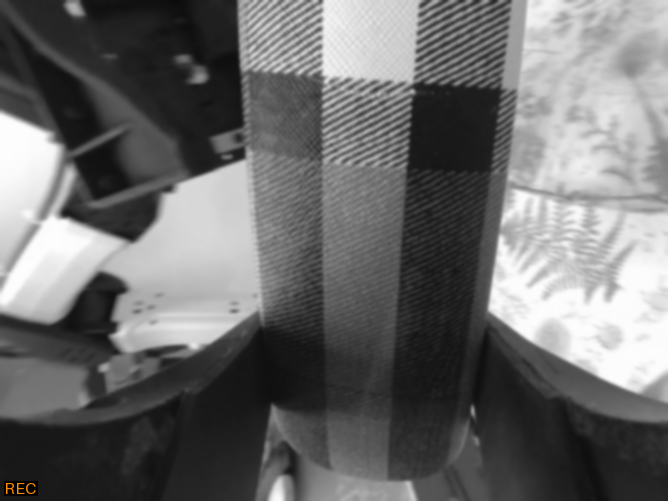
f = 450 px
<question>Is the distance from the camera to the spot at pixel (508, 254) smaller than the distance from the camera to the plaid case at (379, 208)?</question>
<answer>Nope.</answer>
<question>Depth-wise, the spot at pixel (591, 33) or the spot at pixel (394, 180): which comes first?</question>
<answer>The spot at pixel (394, 180).</answer>
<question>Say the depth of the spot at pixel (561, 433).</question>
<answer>0.064 meters.</answer>
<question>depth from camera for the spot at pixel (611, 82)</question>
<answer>0.352 meters.</answer>
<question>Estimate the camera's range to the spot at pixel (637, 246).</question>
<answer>0.300 meters.</answer>
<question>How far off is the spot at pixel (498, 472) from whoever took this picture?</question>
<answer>0.098 meters.</answer>
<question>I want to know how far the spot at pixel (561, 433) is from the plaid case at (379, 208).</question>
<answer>0.055 meters.</answer>
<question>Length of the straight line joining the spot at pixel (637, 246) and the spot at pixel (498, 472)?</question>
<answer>0.274 meters.</answer>
